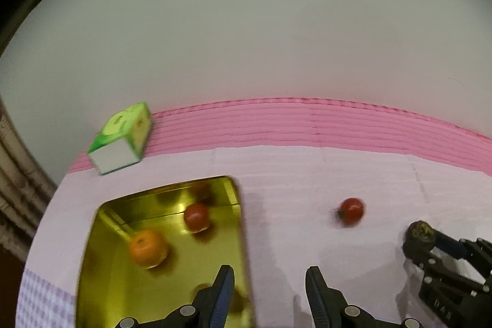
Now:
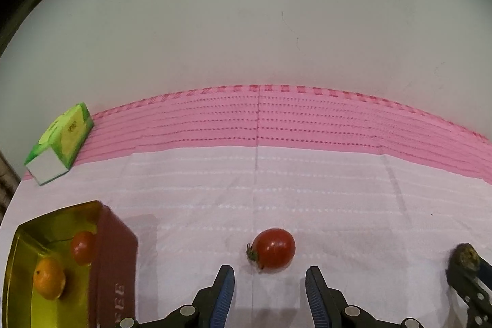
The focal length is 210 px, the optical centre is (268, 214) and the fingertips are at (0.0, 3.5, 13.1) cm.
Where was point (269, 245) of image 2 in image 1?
[351, 207]
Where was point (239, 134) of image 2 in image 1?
[305, 138]
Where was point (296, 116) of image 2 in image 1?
[342, 125]
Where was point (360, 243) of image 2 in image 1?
[395, 210]
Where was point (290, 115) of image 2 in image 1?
[338, 124]
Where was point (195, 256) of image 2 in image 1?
[297, 219]
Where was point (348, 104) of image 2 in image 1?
[378, 115]
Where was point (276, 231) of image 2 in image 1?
[352, 199]
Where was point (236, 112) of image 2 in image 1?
[297, 120]
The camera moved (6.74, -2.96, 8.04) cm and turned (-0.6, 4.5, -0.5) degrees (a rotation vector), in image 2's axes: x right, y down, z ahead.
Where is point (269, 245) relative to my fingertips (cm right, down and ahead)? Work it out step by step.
Match in image 1: (351, 207)
Lens distortion: too large to triangulate
Depth ≈ 13.0 cm
Right of the camera = (x - centre x) * depth / focal length = (269 - 268) * 13.0 / 210 = 0.1 cm
Down from the camera = (y - centre y) * depth / focal length = (245 - 214) * 13.0 / 210 = 1.9 cm
Offset = (right, down, depth) - fingertips = (0.1, 1.9, 13.0) - (0.0, 3.5, 13.1) = (0.1, -1.6, -0.1) cm
If I closed now, would that point be between the fingertips? maybe
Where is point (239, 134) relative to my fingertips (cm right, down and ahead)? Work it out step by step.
Match in image 1: (305, 138)
Lens distortion: too large to triangulate
Depth ≈ 22.4 cm
Right of the camera ≈ -3.2 cm
Down from the camera ≈ -9.0 cm
Offset = (right, down, depth) - fingertips = (-3.2, -9.0, 22.4) - (0.0, 3.5, 13.1) = (-3.2, -12.5, 9.3) cm
If I closed now, would that point be between the fingertips? no
